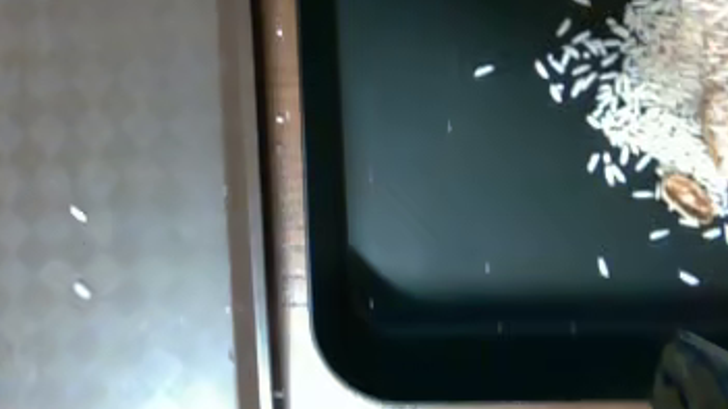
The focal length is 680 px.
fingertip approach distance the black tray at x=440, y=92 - 14.7 centimetres
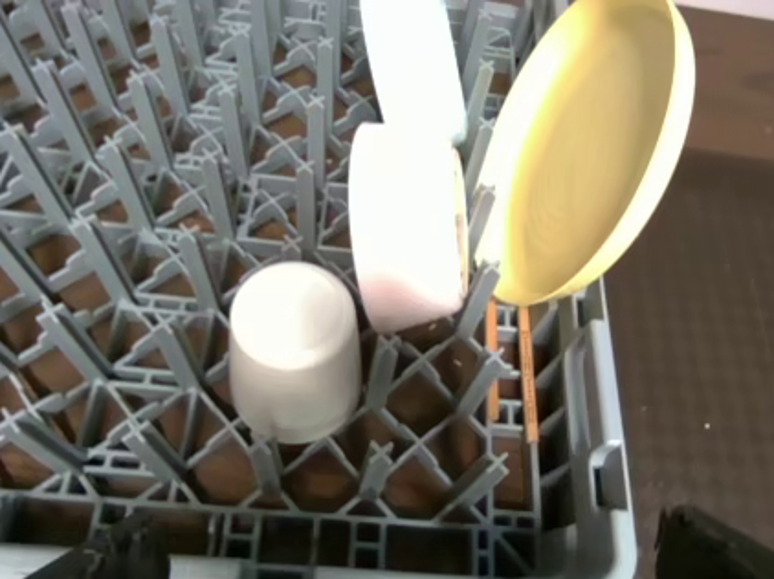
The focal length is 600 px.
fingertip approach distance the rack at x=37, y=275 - 26.4 centimetres
